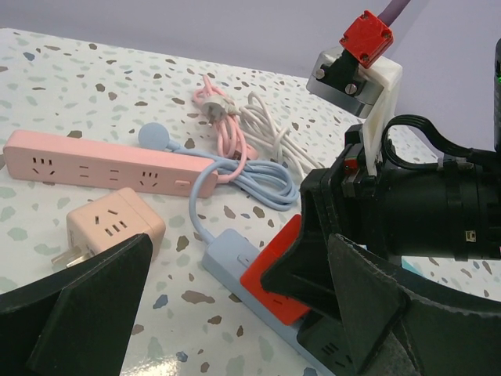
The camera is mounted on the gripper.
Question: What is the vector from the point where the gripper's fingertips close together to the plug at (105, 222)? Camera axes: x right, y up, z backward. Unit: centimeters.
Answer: (-10.9, -0.1, -8.9)

